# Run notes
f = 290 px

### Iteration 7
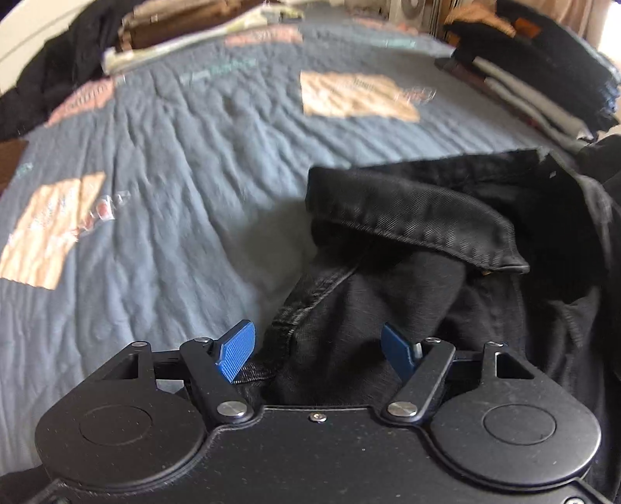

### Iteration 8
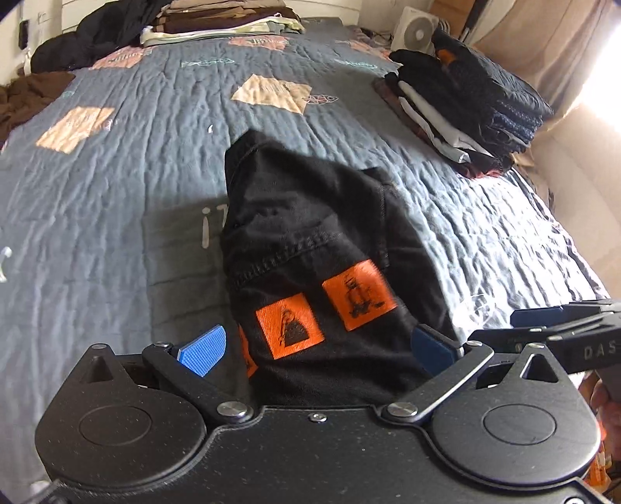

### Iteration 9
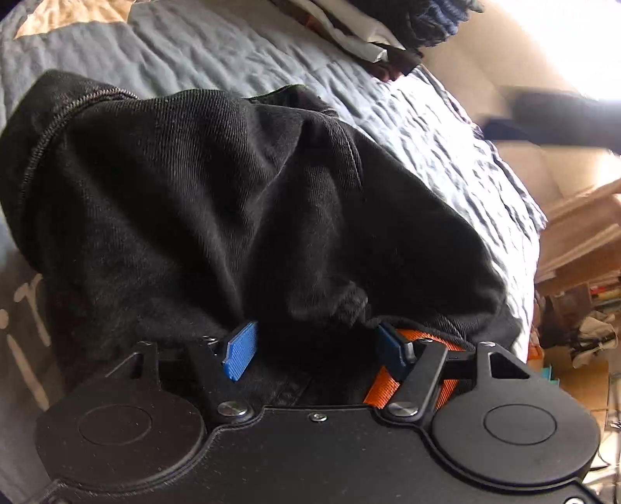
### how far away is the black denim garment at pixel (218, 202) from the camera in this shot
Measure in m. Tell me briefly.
Around 0.133 m.

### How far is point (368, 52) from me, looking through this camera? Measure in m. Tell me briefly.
That's 0.372 m.

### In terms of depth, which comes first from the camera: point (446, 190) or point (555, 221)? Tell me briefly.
point (446, 190)

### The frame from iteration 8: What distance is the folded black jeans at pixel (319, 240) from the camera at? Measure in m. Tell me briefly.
0.272 m, roughly.

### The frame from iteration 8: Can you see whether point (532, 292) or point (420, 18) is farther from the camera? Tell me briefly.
The farther one is point (420, 18).

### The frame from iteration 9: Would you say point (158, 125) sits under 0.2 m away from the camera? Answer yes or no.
Yes.

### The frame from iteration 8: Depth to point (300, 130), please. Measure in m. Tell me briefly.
It's 0.566 m away.

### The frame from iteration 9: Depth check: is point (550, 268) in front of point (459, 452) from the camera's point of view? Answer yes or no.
No.

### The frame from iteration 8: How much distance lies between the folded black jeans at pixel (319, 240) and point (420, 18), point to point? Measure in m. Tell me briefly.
Approximately 1.701 m.

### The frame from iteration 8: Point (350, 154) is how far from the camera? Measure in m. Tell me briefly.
Point (350, 154) sits about 0.547 m away.

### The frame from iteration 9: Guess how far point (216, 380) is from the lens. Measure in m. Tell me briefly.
The camera is 0.070 m from point (216, 380).

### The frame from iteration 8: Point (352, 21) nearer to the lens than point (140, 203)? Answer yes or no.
No.

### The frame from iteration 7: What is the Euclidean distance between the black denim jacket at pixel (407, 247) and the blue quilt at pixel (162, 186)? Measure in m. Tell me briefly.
Somewhere around 0.267 m.

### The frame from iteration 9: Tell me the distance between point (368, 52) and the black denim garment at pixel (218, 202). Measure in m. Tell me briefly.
Just about 0.400 m.

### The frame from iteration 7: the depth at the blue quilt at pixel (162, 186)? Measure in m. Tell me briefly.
I'd say 0.292 m.

